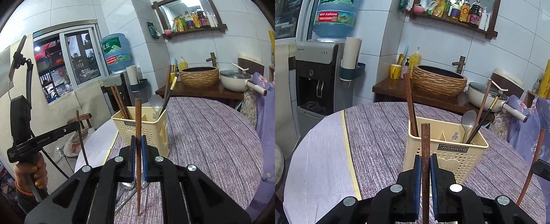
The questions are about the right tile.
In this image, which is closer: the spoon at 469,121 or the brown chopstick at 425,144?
brown chopstick
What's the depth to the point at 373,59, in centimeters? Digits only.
90.5
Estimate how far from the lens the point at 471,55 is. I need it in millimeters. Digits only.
1152
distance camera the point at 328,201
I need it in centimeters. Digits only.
22.6
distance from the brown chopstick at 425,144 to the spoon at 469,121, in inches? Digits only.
7.9
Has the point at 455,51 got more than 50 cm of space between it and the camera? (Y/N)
Y.
